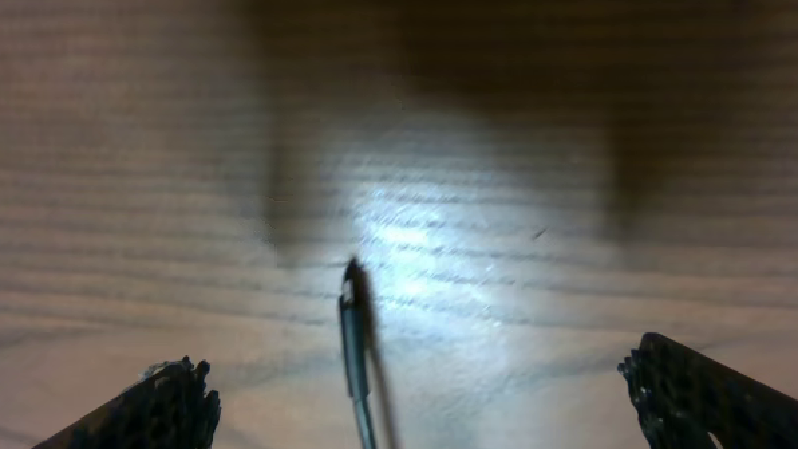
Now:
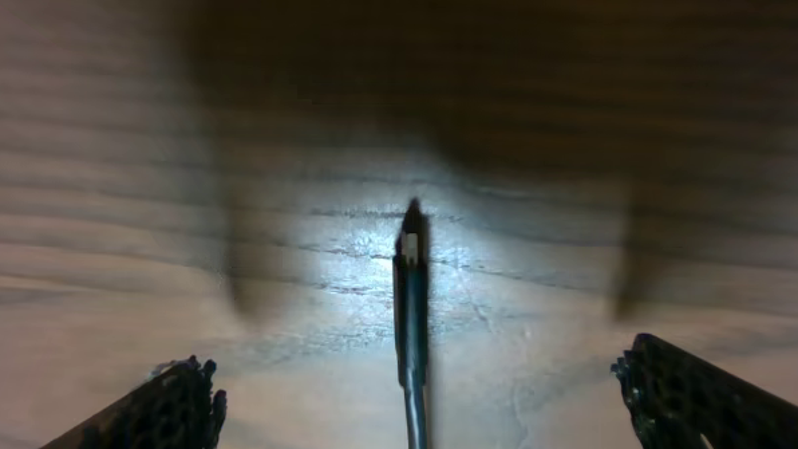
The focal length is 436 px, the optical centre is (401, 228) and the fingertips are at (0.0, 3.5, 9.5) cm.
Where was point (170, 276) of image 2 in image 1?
[181, 315]
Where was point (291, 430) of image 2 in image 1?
[279, 437]
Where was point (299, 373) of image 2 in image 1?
[282, 388]
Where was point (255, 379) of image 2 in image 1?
[247, 395]
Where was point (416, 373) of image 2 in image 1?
[359, 386]
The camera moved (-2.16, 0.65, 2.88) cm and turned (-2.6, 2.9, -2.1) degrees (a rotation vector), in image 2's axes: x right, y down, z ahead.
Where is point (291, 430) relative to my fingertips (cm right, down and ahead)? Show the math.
Match in image 1: (279, 437)
Lens distortion: small
Without the rotation = (279, 437) rotated by (2.6, -2.9, 2.1) degrees = (250, 411)
Parallax in x = 250 - 291 = -41 px
Pixels from centre = 250 - 401 = -151 px
Depth = (focal length · move right - pixels from centre · move ahead) / parallax = (436 · (-2.16) - (-151) · 2.88) / (-41) = (-941.76 - (-434.88)) / (-41) = -506.88 / (-41) = 12.4 cm
Right of the camera = (x - centre x) · depth / focal length = (291 - 401) · 12.4 / 436 = -3.1 cm
Down from the camera = (y - centre y) · depth / focal length = (430 - 228) · 12.4 / 436 = 5.7 cm
Offset = (right, down, depth) - fingertips = (-3.1, 5.7, 12.4) - (0.0, 3.5, 9.5) = (-3.1, 2.2, 2.9) cm
Between the fingers? no
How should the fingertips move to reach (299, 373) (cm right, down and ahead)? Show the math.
Match in image 1: (282, 388)
Lens distortion: small
Without the rotation = (282, 388) rotated by (2.6, -2.9, 2.1) degrees = (255, 363)
Parallax in x = 255 - 299 = -44 px
Pixels from centre = 255 - 401 = -146 px
Depth = (focal length · move right - pixels from centre · move ahead) / parallax = (436 · (-2.16) - (-146) · 2.88) / (-44) = (-941.76 - (-420.48)) / (-44) = -521.28 / (-44) = 11.8 cm
Right of the camera = (x - centre x) · depth / focal length = (299 - 401) · 11.8 / 436 = -2.8 cm
Down from the camera = (y - centre y) · depth / focal length = (373 - 228) · 11.8 / 436 = 3.9 cm
Offset = (right, down, depth) - fingertips = (-2.8, 3.9, 11.8) - (0.0, 3.5, 9.5) = (-2.8, 0.4, 2.3) cm
Between the fingers? no
